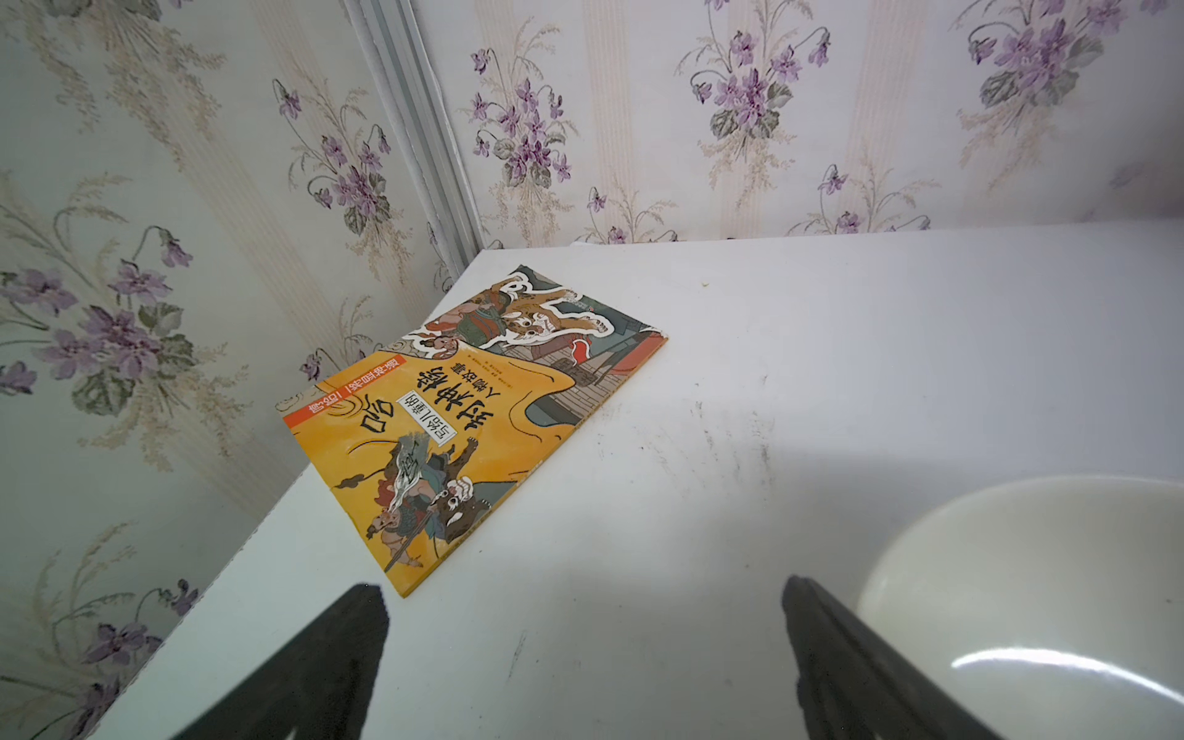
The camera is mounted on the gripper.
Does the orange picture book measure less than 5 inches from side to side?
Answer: no
